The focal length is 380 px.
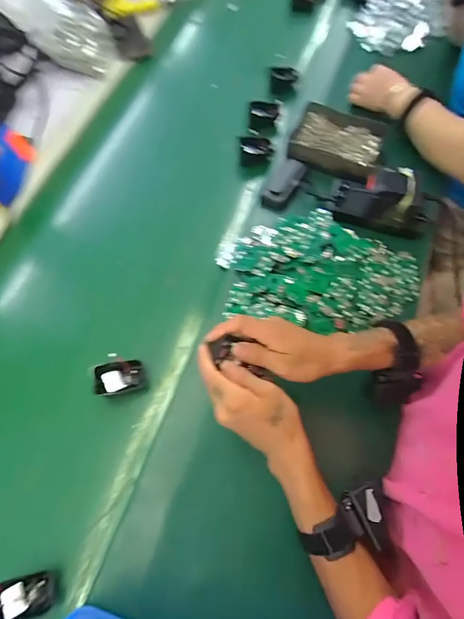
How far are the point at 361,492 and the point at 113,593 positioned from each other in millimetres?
291

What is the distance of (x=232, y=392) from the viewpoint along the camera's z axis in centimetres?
38.7

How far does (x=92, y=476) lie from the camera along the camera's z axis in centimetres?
94.5

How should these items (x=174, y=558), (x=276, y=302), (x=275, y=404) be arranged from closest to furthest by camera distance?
(x=275, y=404)
(x=174, y=558)
(x=276, y=302)

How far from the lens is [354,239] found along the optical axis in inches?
23.40

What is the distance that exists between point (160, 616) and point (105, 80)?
3.086 ft

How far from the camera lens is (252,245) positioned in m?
0.617

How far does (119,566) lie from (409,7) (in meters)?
1.233

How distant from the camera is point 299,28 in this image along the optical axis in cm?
105.1

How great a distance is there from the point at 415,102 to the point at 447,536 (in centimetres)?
68.4

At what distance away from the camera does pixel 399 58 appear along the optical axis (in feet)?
2.865

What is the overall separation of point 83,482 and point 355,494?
2.523ft

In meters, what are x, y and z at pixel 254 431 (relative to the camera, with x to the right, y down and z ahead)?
(0.024, 0.129, 0.397)

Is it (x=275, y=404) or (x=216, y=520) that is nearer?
(x=275, y=404)

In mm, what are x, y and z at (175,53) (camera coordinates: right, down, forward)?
(-157, -711, 1045)

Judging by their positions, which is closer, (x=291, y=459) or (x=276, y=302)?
(x=291, y=459)

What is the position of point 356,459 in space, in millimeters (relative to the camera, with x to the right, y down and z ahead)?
(169, 203, 511)

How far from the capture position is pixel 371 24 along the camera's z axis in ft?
2.865

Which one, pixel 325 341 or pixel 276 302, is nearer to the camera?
pixel 325 341

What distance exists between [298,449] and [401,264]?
0.357 metres

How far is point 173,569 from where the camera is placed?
447 millimetres

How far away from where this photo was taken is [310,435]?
21.32 inches

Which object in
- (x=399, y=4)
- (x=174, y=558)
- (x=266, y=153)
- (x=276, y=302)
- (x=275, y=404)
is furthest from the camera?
(x=399, y=4)
